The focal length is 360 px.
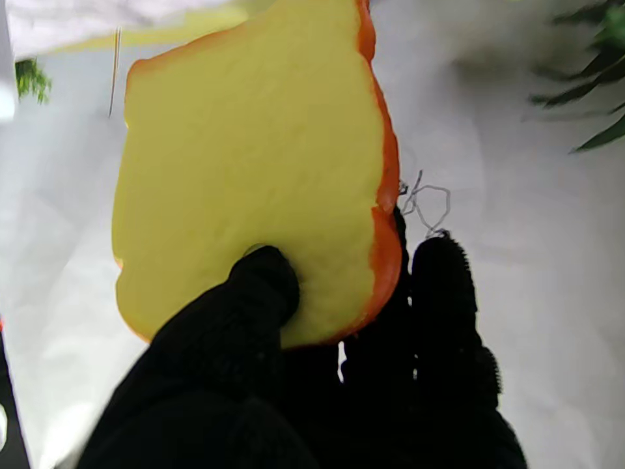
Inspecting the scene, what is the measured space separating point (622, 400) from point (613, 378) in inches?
1.30

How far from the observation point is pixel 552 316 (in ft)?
1.774

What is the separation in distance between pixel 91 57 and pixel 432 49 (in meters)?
0.692

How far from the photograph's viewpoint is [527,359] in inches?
21.56

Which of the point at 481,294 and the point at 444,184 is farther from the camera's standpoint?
the point at 444,184

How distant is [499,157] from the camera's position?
59.2 centimetres

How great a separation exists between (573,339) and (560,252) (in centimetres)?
12.9

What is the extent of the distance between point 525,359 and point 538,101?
403 mm

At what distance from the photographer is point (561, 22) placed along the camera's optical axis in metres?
0.579

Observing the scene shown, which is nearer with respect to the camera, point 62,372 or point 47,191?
point 47,191

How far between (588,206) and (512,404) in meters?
0.321

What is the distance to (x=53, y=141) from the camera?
2.641ft

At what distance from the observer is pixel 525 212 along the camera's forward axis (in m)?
0.566

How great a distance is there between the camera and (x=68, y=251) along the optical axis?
33.35 inches

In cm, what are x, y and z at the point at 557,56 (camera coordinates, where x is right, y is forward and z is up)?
(38.4, 57.8, 27.7)

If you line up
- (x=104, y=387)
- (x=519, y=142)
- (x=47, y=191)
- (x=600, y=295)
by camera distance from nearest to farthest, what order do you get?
(x=600, y=295) → (x=519, y=142) → (x=47, y=191) → (x=104, y=387)

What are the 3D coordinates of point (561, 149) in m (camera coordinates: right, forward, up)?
(0.379, 0.558, 0.129)

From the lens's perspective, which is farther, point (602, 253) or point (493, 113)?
point (493, 113)

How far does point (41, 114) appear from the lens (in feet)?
2.597

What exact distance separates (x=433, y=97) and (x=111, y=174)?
0.702 meters

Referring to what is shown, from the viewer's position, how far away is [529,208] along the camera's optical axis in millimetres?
564

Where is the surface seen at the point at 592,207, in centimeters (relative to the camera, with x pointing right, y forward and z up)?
(41.0, 53.5, 3.9)

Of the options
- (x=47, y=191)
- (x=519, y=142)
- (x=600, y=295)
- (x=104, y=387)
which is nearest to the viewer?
(x=600, y=295)
